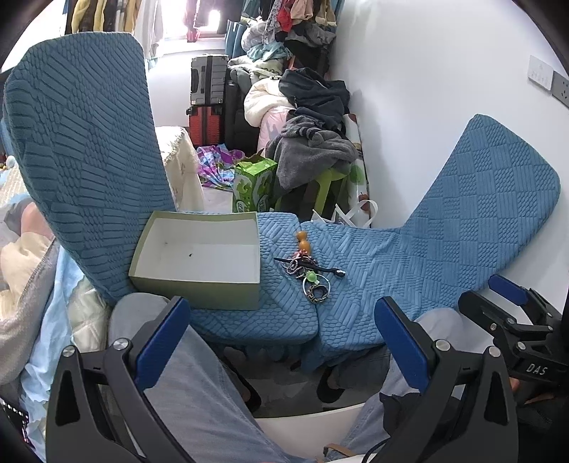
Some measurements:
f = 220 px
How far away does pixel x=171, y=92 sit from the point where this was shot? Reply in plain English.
The scene depth at pixel x=171, y=92 is 1647 millimeters.
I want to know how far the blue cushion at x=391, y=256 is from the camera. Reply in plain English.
The blue cushion at x=391, y=256 sits 595 millimeters from the camera.
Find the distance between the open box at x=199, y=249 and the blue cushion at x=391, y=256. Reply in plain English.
A string stretched from the open box at x=199, y=249 to the blue cushion at x=391, y=256 would measure 537 millimeters.
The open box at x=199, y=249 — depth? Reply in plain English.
In this image, the depth of the open box at x=199, y=249 is roughly 504 millimeters.
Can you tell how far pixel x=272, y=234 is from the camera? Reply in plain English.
The distance between the lens and pixel x=272, y=234 is 569 millimeters.
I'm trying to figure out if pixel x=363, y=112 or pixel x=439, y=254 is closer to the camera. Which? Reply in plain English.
Out of pixel x=363, y=112 and pixel x=439, y=254, closest to the camera is pixel x=439, y=254.
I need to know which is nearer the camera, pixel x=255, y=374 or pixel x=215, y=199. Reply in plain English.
Between pixel x=255, y=374 and pixel x=215, y=199, the one more in the foreground is pixel x=255, y=374.
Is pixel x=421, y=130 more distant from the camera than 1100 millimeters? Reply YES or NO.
NO
